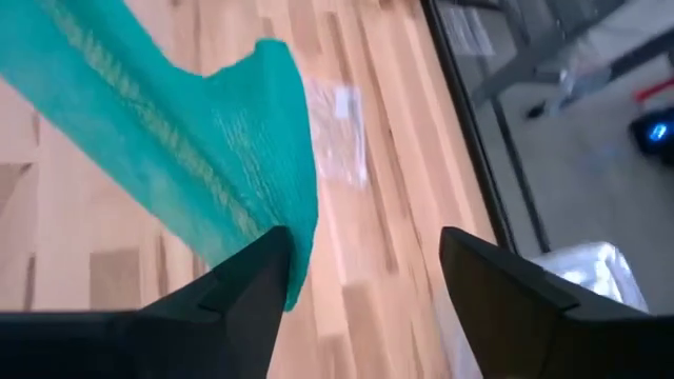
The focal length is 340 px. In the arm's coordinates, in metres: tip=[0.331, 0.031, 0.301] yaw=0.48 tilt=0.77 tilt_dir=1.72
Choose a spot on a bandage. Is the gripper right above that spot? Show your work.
Bandage: pixel (211, 158)
Where the gripper would land: (260, 295)
Error right in the image ≈ -0.053 m
Error up in the image ≈ 0.033 m
Image right, in the arm's axes = (cos(yaw), sin(yaw)) = (cos(0.48), sin(0.48)) = (0.887, 0.462)
Image up, in the arm's axes = (-sin(yaw), cos(yaw)) = (-0.462, 0.887)
Move = error right × image right + error up × image up = -0.053 × (0.887, 0.462) + 0.033 × (-0.462, 0.887) = (-0.062, 0.005) m
Target = tip + move = (0.331, 0.031) + (-0.062, 0.005) = (0.269, 0.036) m
Length of the move = √((-0.062)² + 0.005²) = 0.062 m
Lined up (within 0.02 m)? 0.062 ≥ 0.02, so no
